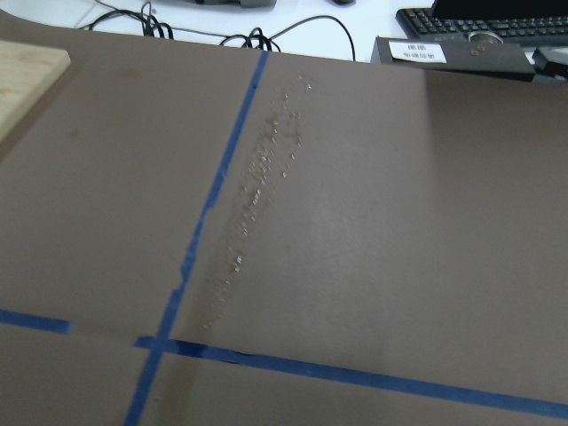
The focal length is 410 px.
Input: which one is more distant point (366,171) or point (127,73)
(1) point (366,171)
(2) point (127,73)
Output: (2) point (127,73)
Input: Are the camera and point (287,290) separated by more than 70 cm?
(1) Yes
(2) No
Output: (2) No
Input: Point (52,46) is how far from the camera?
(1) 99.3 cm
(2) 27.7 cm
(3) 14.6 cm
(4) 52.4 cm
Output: (4) 52.4 cm
